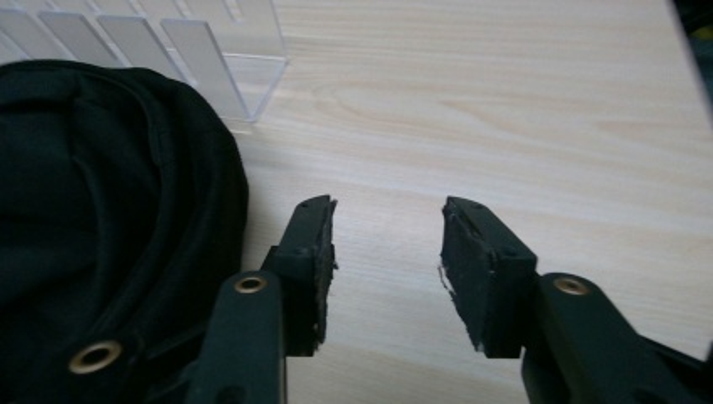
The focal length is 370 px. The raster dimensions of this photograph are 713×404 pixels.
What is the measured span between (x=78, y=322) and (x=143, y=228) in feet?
0.14

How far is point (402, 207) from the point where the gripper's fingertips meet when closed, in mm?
83

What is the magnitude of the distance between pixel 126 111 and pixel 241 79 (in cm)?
11.2

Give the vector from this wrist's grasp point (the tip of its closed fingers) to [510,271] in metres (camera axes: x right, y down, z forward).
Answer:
(0.021, 0.007, -0.041)

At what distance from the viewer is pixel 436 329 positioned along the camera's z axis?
0.523ft

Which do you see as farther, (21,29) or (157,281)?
(21,29)

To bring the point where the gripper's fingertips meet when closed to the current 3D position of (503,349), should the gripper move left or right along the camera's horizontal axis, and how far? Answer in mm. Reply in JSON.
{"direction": "right", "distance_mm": 22}

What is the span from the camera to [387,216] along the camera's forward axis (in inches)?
7.53

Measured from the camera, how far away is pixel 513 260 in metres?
0.07

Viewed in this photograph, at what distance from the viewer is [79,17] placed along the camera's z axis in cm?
18.4

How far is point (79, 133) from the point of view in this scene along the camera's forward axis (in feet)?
0.46

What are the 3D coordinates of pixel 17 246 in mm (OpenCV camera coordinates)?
(-123, 16, 133)

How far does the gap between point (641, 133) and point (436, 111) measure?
0.12 meters

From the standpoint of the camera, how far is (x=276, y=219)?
0.20 meters

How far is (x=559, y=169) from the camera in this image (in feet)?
0.65

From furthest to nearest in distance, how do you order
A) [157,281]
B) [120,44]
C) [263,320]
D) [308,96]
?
[308,96] > [120,44] > [157,281] > [263,320]

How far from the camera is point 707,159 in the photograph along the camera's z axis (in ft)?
0.64

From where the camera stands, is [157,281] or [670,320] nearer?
[157,281]

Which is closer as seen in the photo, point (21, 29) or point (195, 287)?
point (195, 287)

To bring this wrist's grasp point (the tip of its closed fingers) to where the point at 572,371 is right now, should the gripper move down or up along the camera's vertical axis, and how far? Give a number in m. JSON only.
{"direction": "down", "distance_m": 0.018}

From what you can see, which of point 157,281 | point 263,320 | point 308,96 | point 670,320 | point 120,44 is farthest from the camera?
point 308,96

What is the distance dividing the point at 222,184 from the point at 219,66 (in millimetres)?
86

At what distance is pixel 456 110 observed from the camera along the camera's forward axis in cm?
22.7

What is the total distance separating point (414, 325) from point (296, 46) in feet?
0.72

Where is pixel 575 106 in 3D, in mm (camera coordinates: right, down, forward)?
(134, -58, 222)

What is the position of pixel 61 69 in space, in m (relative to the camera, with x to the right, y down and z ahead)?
(-0.128, -0.057, 0.157)

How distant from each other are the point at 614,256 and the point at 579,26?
0.603ft
